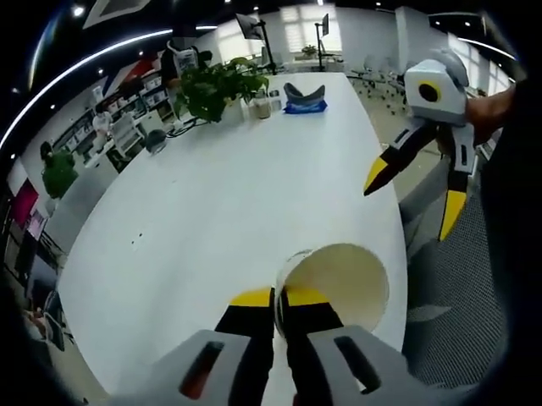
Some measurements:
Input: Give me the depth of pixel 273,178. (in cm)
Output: 42.2 cm.
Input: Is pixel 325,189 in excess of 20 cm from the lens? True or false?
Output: True.
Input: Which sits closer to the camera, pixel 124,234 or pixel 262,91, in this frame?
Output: Pixel 124,234.
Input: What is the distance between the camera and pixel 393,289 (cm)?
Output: 21.3 cm.
